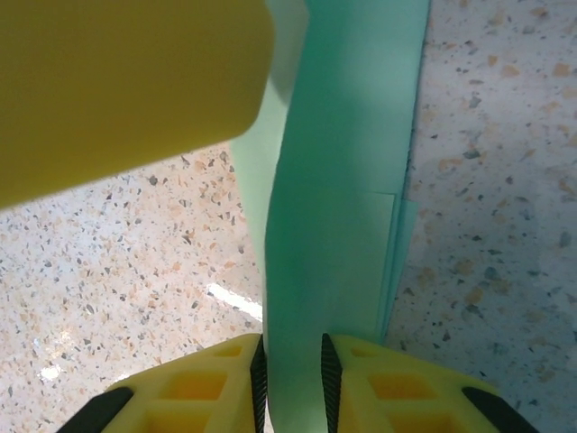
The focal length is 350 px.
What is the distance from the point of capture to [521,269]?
78 mm

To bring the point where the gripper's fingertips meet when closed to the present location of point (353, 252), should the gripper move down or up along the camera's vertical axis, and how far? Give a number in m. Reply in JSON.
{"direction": "up", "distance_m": 0.026}

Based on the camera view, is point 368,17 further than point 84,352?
No

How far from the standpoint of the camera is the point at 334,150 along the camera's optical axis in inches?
3.59

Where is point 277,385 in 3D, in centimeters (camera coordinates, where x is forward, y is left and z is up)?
(10.0, 0.4, -4.7)

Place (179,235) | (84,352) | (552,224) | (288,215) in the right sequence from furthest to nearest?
(84,352) > (179,235) > (288,215) > (552,224)

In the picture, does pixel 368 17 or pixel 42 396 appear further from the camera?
pixel 42 396

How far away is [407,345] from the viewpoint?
0.295 ft

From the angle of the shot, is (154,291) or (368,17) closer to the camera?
(368,17)

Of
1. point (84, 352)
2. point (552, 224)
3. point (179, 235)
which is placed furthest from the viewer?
point (84, 352)

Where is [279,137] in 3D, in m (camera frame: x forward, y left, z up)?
(0.099, 0.003, 0.023)

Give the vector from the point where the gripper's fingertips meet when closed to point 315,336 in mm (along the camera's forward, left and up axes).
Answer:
(2, -6, 3)

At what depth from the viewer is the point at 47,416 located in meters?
0.16

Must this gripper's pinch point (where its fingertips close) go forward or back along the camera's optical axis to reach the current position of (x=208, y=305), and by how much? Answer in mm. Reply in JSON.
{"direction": "forward", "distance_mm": 22}

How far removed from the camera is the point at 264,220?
0.10 metres

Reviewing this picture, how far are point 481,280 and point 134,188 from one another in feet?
0.37

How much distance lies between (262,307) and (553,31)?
96 millimetres

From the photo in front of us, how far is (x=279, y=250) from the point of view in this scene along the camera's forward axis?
98 millimetres

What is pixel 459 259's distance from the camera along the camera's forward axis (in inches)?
3.29

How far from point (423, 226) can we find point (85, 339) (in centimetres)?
13.8

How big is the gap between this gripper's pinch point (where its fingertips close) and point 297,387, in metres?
0.01

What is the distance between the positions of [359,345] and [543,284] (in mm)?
43

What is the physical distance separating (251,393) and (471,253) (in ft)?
0.19

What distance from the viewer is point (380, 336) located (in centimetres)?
9.1

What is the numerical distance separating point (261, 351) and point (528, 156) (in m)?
0.08

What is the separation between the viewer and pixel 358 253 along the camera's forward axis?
0.09 metres

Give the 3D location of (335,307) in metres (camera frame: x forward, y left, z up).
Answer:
(0.093, -0.012, -0.023)
